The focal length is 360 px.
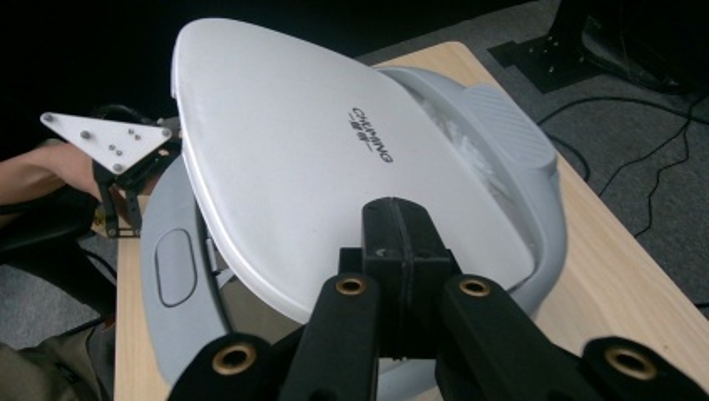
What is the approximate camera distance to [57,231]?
470 mm

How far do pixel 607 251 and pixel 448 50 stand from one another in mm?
393

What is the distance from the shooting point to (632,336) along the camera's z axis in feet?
1.164

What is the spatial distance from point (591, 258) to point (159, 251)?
0.423 m

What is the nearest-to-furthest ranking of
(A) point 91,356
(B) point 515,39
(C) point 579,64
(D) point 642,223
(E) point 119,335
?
1. (E) point 119,335
2. (A) point 91,356
3. (D) point 642,223
4. (C) point 579,64
5. (B) point 515,39

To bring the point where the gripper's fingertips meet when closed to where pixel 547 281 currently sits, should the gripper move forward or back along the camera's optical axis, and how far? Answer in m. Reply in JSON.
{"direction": "forward", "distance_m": 0.039}

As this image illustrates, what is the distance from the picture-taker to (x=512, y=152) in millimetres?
179

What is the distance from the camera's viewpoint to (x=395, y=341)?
7.7 cm

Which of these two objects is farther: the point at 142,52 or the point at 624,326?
the point at 142,52

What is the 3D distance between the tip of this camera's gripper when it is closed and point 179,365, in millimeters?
112

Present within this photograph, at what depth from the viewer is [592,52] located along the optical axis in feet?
4.605

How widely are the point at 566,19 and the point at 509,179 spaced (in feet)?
4.802

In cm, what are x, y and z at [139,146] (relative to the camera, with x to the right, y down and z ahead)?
(-20.7, -5.2, 35.0)

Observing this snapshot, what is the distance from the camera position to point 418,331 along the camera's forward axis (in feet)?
0.253

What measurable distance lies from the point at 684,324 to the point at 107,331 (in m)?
0.695

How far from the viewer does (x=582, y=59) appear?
1.411 metres

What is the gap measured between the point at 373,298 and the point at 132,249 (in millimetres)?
516

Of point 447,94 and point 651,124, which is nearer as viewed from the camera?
point 447,94

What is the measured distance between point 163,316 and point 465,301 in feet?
0.498

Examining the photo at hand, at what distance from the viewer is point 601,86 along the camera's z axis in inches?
53.40

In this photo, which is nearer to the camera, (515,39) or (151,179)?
(151,179)

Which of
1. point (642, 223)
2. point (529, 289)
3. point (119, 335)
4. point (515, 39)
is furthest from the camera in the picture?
point (515, 39)

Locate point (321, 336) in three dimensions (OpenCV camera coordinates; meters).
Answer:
(-0.005, 0.022, 0.057)

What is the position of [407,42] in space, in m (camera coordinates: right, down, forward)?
(0.235, -0.696, 1.599)

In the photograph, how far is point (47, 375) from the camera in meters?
0.449

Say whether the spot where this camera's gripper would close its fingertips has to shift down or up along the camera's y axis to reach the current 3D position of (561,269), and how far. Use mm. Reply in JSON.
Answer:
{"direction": "down", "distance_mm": 24}

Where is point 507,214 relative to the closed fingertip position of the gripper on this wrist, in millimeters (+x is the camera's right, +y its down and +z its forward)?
(62, 0, 54)
